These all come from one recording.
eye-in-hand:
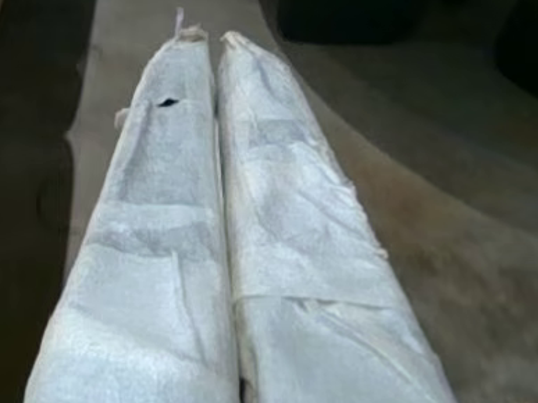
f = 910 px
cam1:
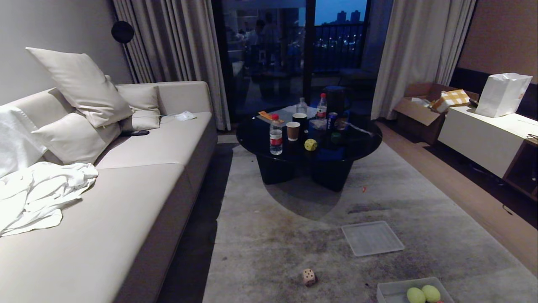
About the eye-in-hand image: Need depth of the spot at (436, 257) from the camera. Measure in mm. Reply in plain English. Around 1167mm.
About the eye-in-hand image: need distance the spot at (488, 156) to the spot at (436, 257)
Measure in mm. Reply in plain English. Straight line: 251mm.
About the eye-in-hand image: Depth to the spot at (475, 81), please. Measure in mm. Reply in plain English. 1482mm, roughly.
